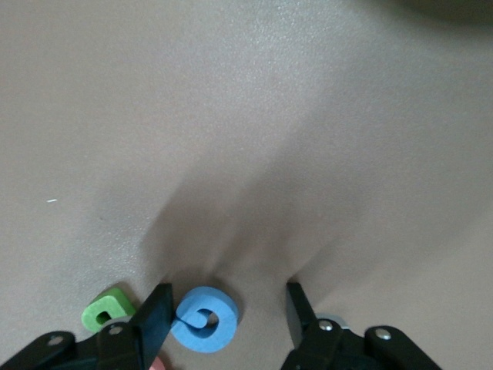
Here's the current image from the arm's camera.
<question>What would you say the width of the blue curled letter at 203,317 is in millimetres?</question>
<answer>Roughly 31 mm.</answer>
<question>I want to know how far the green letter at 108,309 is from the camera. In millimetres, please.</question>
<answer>Roughly 144 mm.</answer>
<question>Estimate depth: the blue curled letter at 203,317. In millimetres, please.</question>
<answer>Roughly 144 mm.</answer>
